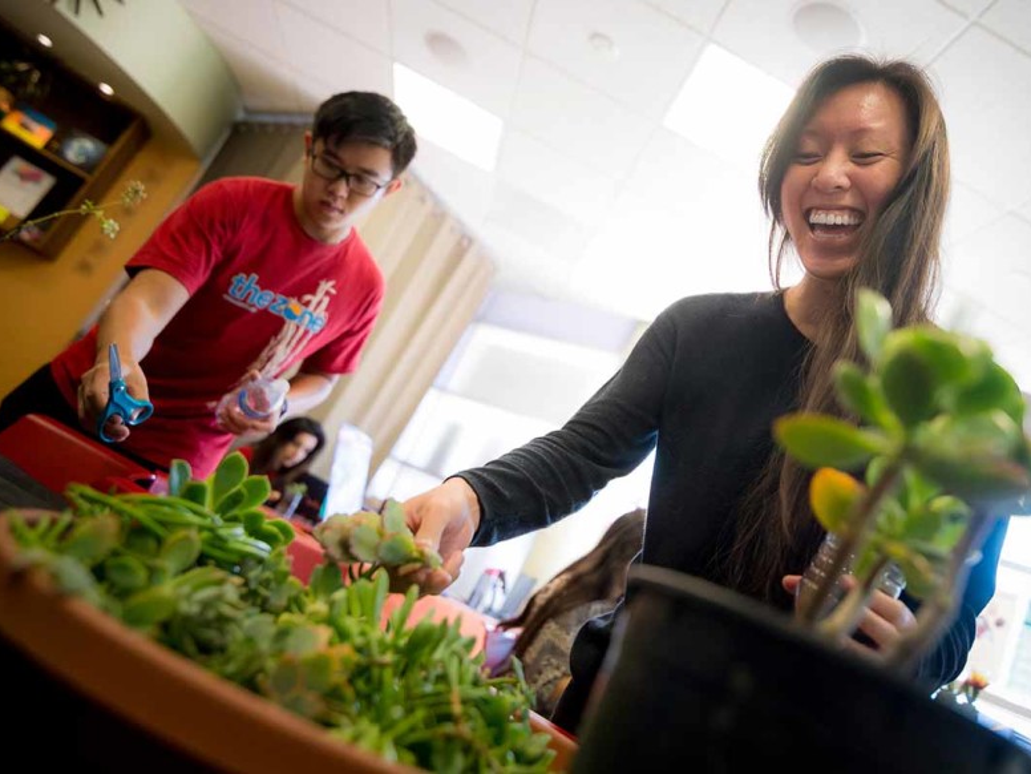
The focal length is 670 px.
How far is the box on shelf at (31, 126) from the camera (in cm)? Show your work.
Edges: (7, 112), (51, 140)
True span ≈ 30.0 cm
Apparent span = √((51 − 7)² + (140 − 112)²) = 52 px
Distance from the camera = focal length × true span / apparent span = 670 × 30.0 / 52 = 386.5 cm
